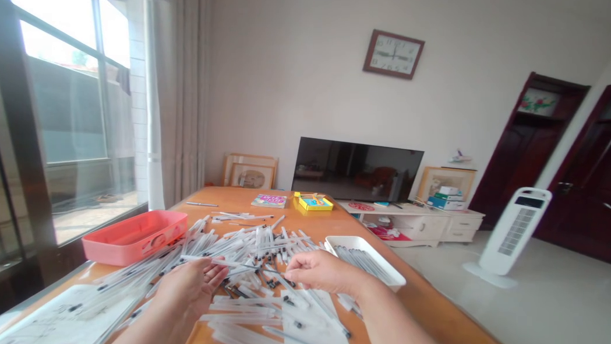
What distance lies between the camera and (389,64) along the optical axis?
1.827 meters

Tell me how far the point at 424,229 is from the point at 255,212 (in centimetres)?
205.8

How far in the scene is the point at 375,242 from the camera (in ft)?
2.118

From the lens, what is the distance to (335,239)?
0.560 meters

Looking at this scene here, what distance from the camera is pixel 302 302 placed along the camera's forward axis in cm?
35.3

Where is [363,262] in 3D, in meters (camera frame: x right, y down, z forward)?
(0.144, 0.305, 0.469)

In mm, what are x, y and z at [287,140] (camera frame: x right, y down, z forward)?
(-166, -362, 1662)

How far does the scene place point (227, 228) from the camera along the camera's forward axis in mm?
637

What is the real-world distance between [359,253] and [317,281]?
0.872 feet

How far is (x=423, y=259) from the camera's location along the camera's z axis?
1.921 meters

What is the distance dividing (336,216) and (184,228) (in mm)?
621

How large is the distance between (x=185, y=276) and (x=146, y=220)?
44.3cm

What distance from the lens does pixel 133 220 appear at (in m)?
0.515

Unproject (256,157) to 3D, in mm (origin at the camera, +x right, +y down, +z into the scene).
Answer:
(-489, -190, 1805)

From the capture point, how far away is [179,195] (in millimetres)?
1168

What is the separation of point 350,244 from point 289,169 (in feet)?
4.200

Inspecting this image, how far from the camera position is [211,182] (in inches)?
70.48
